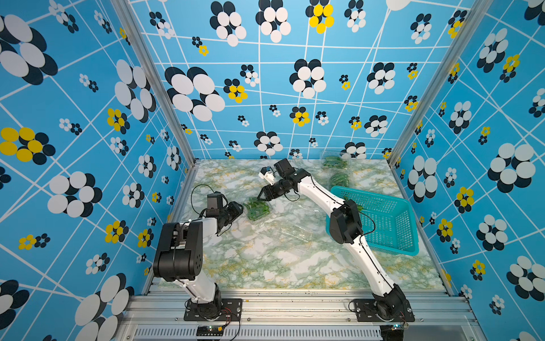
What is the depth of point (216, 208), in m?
0.774
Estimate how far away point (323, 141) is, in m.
1.181
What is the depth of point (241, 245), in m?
0.911
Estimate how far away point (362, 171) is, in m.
1.177
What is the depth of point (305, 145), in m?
1.199
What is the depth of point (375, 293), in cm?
68.1
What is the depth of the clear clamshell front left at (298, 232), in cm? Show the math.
Actual span ≈ 15.8 cm
Endpoints: (282, 224), (313, 239)
Span in pixels = √((313 − 282)² + (239 − 224)²) = 34 px
Focal length ≈ 210 px
Depth = focal length × actual span / span in pixels = 210 × 15.8 / 34 = 97.6 cm
